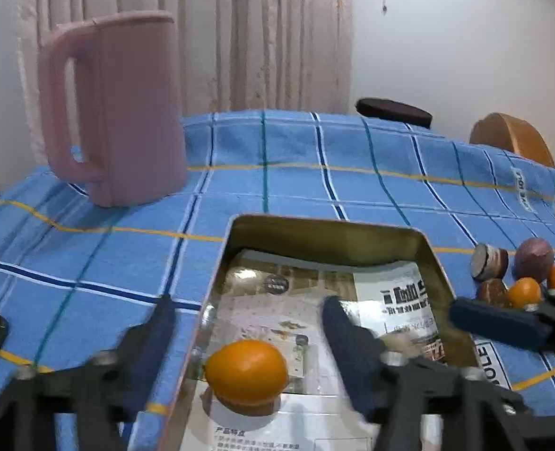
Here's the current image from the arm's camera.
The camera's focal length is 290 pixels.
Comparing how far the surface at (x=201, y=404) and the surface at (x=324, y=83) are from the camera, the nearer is the surface at (x=201, y=404).
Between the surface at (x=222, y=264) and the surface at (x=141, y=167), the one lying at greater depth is the surface at (x=141, y=167).
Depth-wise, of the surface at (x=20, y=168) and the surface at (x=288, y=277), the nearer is the surface at (x=288, y=277).
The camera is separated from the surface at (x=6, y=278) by 17.1cm.
